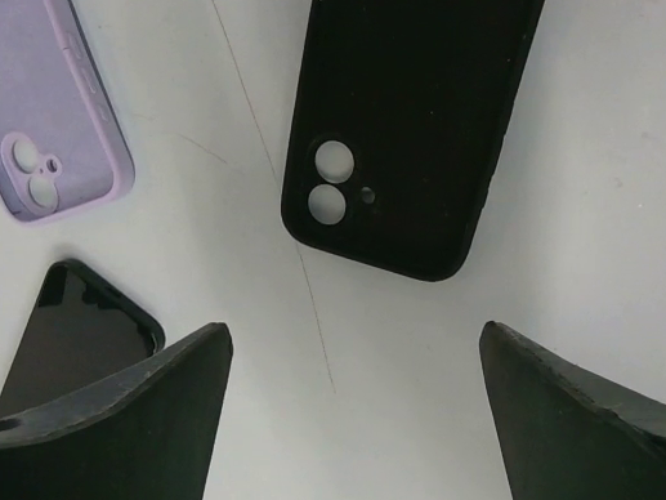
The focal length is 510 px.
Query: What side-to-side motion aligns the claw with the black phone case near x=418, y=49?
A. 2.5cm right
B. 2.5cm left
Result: A. 2.5cm right
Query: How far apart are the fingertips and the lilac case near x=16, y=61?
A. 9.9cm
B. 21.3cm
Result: B. 21.3cm
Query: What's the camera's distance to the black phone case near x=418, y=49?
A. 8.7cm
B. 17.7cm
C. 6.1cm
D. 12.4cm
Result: B. 17.7cm
